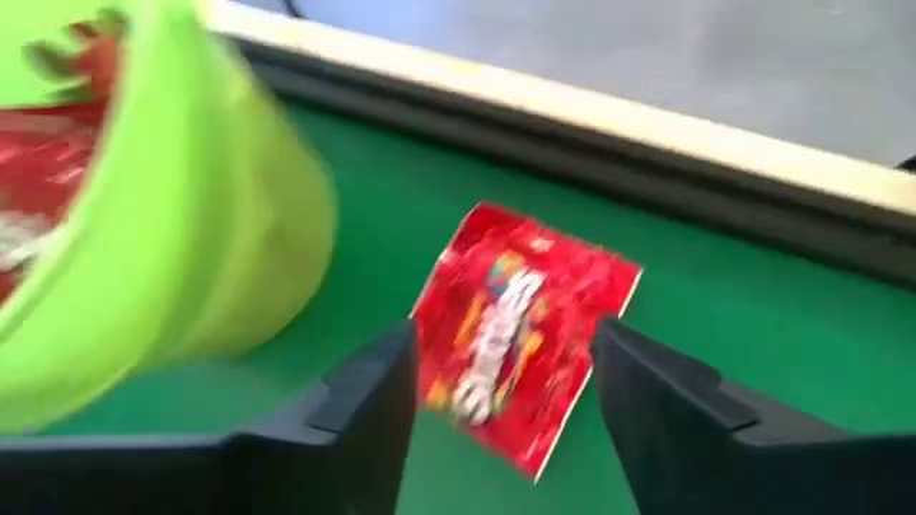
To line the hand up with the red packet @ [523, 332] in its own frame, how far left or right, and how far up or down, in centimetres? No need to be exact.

1 centimetre right / 3 centimetres down

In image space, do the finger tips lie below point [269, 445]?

no

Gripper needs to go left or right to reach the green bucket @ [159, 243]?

left

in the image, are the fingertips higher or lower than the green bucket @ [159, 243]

lower

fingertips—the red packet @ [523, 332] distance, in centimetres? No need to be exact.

approximately 6 centimetres

